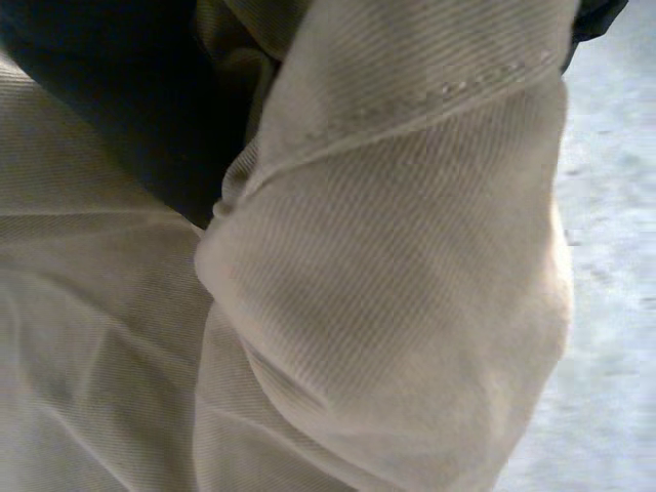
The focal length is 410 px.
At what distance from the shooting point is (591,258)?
0.601 m

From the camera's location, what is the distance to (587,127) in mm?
731

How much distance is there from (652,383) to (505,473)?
24.2 cm

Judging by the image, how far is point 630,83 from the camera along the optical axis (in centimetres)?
80.3

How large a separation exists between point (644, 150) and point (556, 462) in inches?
22.77

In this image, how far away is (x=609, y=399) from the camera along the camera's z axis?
0.508 metres

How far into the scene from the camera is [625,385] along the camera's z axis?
20.37 inches

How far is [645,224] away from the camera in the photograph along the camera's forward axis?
0.641 metres

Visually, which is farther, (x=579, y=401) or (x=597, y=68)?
(x=597, y=68)

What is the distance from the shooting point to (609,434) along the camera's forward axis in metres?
0.489

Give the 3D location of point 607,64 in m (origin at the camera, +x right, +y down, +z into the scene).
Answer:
(0.585, -0.370, 0.828)

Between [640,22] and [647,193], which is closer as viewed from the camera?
[647,193]

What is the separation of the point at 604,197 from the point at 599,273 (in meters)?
0.148

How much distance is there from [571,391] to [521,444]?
101 mm

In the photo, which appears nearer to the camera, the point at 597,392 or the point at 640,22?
the point at 597,392

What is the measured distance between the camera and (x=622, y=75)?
812 mm

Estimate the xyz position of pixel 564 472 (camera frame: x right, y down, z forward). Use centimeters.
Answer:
(27.9, 26.7, 46.4)
